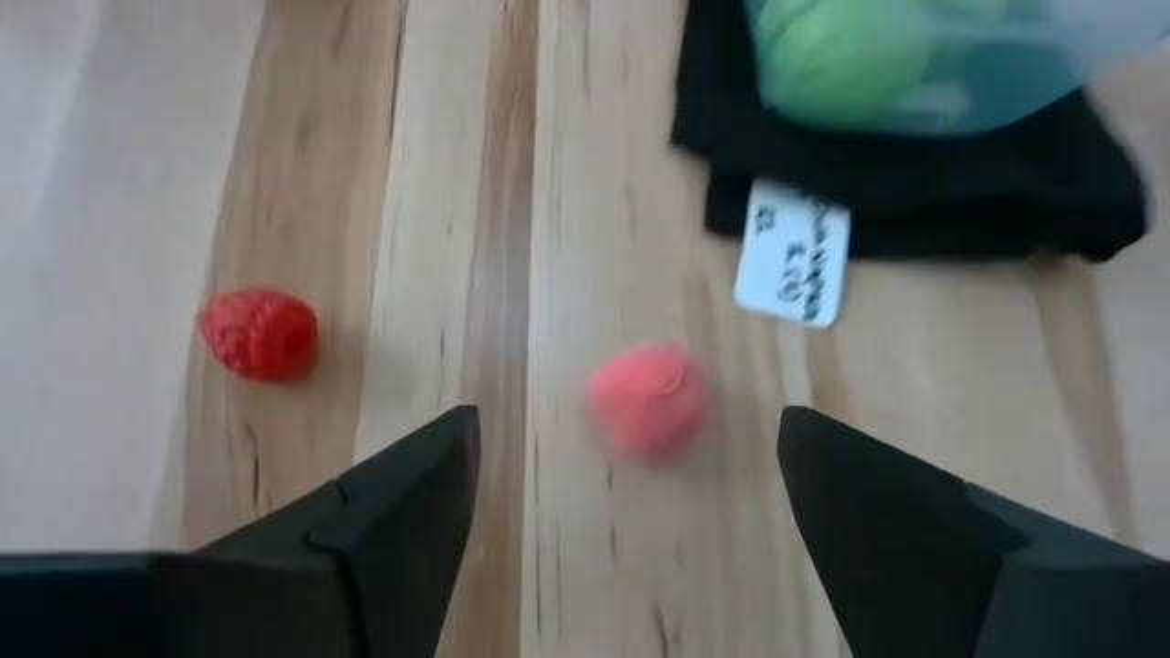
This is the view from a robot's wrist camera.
Input: The red berry and the white tag: which is further from the camera? Answer in JSON.
Output: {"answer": "white tag"}
Input: How wide is the white tag, for grasping purposes (cm)? Answer in JSON.
Output: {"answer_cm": 3.6}
